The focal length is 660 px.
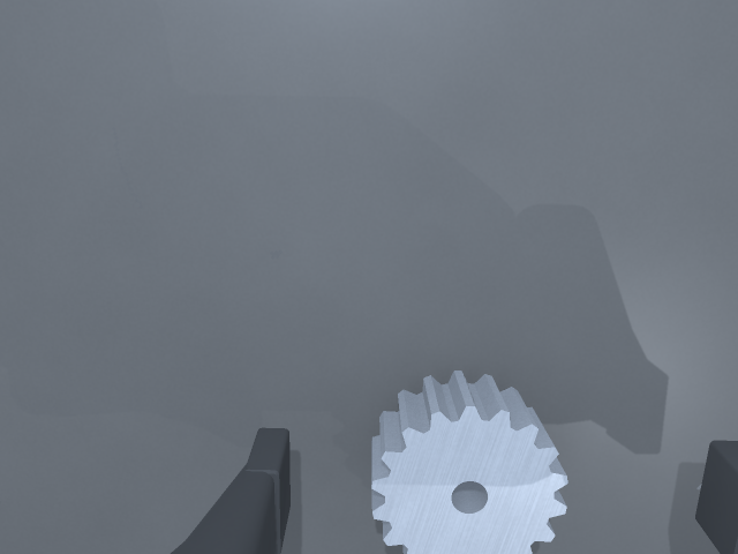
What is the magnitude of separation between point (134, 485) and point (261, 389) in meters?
0.04

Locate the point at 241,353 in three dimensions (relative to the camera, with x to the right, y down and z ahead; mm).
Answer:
(-30, 18, 155)

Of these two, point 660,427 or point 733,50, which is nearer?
point 733,50

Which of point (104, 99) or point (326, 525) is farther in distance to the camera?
point (326, 525)

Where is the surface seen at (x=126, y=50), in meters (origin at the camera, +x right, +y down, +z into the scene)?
(-0.051, -0.048, 0.139)

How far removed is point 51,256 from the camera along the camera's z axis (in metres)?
0.15

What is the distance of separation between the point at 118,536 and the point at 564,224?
0.440 ft

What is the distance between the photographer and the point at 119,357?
0.510ft

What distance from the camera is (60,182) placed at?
0.479 ft

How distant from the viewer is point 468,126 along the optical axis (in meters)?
0.14

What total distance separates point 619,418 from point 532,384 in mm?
23

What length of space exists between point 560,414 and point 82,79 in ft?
0.44

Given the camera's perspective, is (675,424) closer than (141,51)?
No

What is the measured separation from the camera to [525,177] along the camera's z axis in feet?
0.48

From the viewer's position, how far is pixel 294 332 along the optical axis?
0.15m

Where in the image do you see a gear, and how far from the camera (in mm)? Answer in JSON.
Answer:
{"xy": [458, 455], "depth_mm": 140}

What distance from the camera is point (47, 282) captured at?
0.15m

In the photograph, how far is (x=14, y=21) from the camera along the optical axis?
0.453ft
